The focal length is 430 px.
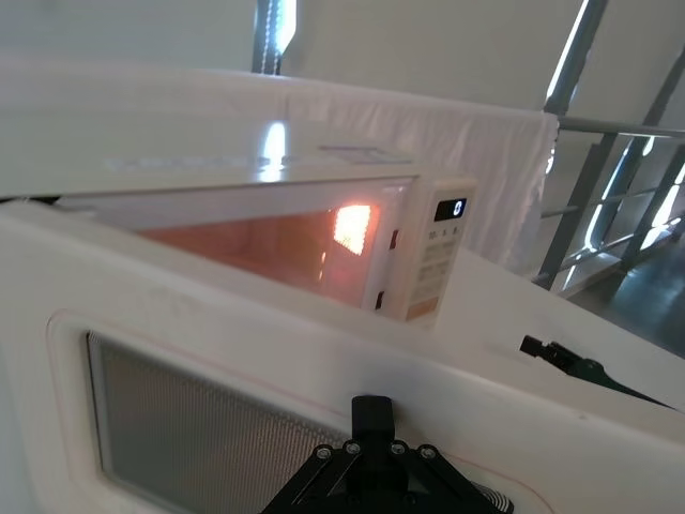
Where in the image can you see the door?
[213, 352]

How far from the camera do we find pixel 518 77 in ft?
4.908

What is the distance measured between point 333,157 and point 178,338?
29.6cm

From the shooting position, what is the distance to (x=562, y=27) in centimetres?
153.3

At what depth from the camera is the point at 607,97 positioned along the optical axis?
2.057 meters

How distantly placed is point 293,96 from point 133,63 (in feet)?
0.790

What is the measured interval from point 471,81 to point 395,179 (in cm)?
107.9

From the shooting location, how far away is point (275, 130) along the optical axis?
1.747ft

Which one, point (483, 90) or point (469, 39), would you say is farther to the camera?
point (483, 90)

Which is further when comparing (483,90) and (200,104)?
(483,90)

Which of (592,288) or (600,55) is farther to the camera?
(592,288)

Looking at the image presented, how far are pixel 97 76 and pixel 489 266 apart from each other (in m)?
0.760

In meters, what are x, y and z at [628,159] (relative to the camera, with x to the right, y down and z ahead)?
(1.707, -0.589, 2.539)

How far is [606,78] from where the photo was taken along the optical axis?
6.402 ft

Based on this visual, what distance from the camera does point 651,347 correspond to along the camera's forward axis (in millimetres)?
710

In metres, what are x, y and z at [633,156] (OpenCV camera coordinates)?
(1.727, -0.600, 2.529)

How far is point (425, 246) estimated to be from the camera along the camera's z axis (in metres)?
0.469

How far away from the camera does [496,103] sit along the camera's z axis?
4.838 feet
